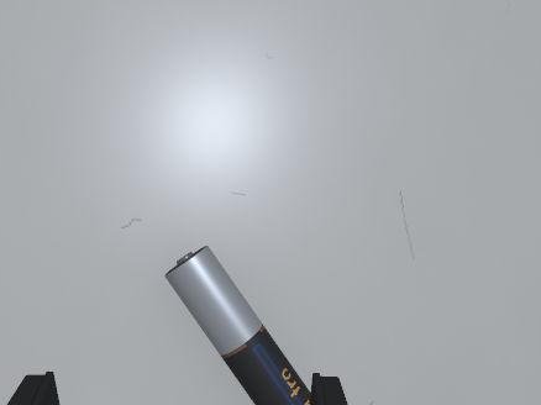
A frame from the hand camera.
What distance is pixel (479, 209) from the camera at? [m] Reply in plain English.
The estimated depth of pixel (479, 209) from the camera is 0.235 metres.
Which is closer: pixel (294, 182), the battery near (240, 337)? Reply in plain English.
Comparing pixel (294, 182) with the battery near (240, 337), the nearer to the camera is the battery near (240, 337).
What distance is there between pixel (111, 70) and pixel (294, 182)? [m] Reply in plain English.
The distance from pixel (111, 70) to pixel (294, 182) is 0.081 metres.
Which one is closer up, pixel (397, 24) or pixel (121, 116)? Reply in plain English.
Checking pixel (397, 24) against pixel (121, 116), the one with less depth is pixel (121, 116).
